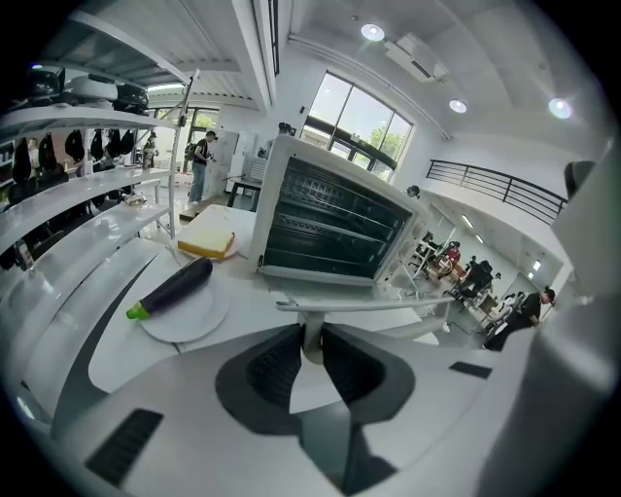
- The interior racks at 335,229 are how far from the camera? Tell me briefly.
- 30.3 cm.
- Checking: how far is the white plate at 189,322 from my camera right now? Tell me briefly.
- Somewhere near 16.2 cm.
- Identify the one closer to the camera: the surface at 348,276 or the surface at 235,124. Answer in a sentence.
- The surface at 348,276 is closest.
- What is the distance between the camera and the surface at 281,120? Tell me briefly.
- Around 325.9 cm.
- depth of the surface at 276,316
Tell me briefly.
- Estimated at 23.6 cm.
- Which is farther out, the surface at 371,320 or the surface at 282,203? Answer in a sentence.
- I'd go with the surface at 371,320.
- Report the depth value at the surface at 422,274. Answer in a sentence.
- The surface at 422,274 sits about 329.9 cm away.
